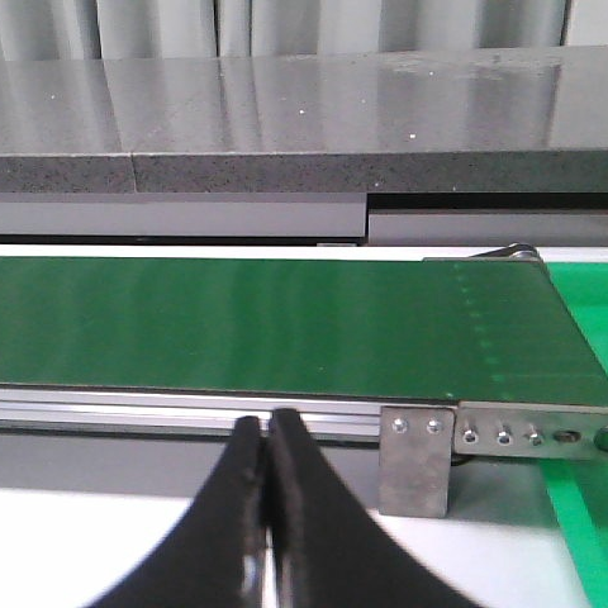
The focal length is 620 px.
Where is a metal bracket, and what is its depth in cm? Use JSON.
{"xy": [416, 436], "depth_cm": 28.5}
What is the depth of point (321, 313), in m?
0.355
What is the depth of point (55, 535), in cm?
31.5
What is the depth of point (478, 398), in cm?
28.0
